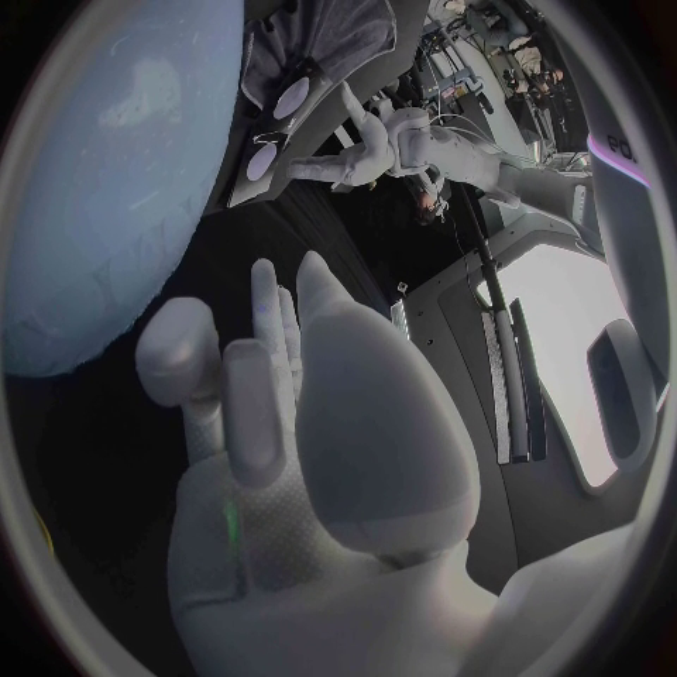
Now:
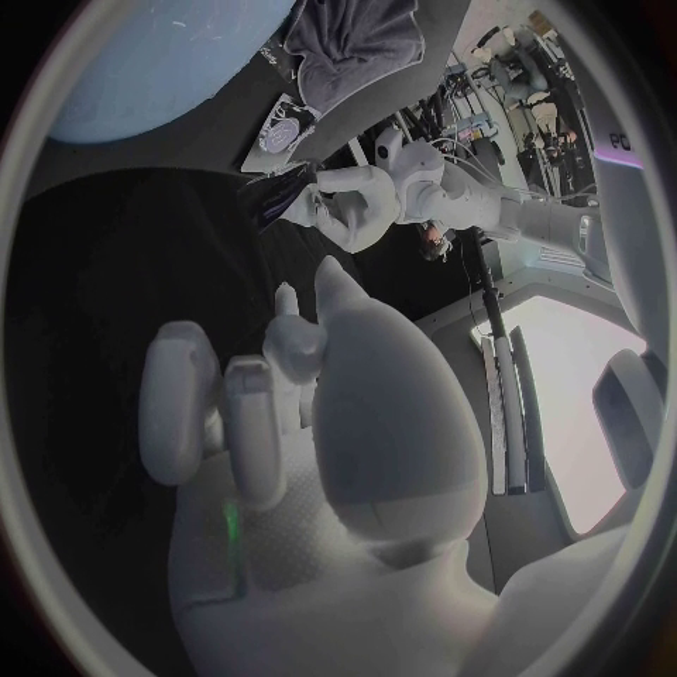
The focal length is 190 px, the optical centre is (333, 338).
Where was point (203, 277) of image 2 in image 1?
[210, 304]
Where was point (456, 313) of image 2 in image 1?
[457, 274]
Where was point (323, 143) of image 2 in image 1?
[303, 148]
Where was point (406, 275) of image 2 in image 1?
[405, 242]
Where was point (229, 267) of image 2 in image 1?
[231, 286]
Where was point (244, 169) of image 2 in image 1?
[231, 204]
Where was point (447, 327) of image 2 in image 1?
[452, 288]
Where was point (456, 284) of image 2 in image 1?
[456, 241]
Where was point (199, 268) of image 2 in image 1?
[204, 297]
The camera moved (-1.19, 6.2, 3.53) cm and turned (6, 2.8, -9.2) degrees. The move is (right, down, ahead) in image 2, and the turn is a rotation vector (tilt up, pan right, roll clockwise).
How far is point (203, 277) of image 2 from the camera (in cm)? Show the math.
Match in image 1: (210, 304)
Lens distortion: too large to triangulate
Depth by eye ≈ 57.0 cm
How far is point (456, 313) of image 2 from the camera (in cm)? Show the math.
Match in image 1: (457, 274)
Lens distortion: too large to triangulate
Depth by eye ≈ 236.3 cm
